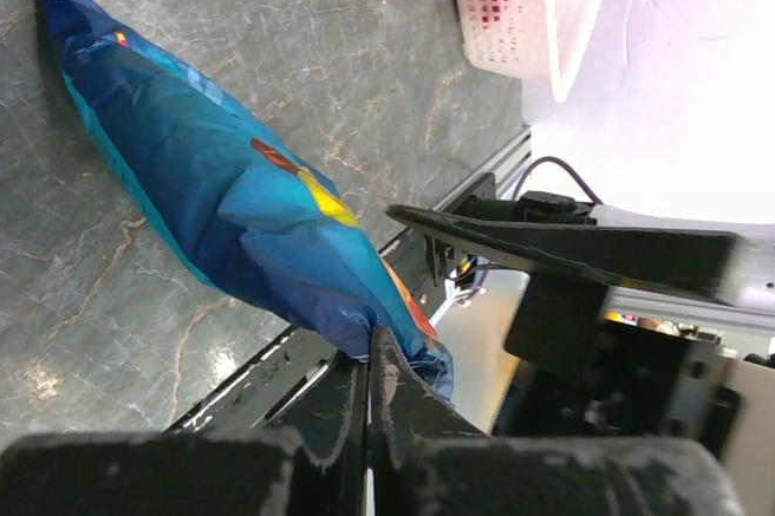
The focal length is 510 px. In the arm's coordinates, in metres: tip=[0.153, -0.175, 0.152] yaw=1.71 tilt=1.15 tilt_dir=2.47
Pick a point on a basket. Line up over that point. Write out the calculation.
Basket: pixel (525, 20)
Going straight down, the gripper lands at: (85, 277)
Gap right in the image ~ 0.386 m
Gap up in the image ~ 0.180 m
Image right, in the arm's axes = (cos(yaw), sin(yaw)) = (cos(1.71), sin(1.71)) = (-0.139, 0.990)
Image up, in the arm's axes = (-sin(yaw), cos(yaw)) = (-0.990, -0.139)
Move = gap right * image right + gap up * image up = 0.386 * (-0.139, 0.990) + 0.180 * (-0.990, -0.139) = (-0.232, 0.357) m
Goal = tip + move = (0.153, -0.175) + (-0.232, 0.357) = (-0.079, 0.182) m
Length of the move = sqrt((-0.232)**2 + 0.357**2) = 0.426 m
Lined up before moving (within 0.02 m)? 0.426 >= 0.02, so no
